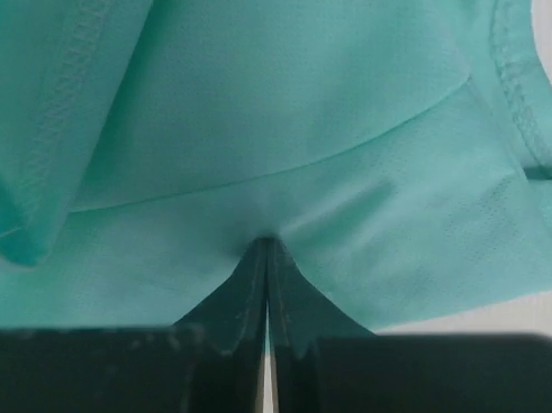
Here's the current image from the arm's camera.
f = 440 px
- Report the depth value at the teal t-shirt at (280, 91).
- 0.136 meters
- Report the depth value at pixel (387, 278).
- 0.162 meters
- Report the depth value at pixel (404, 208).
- 0.151 meters
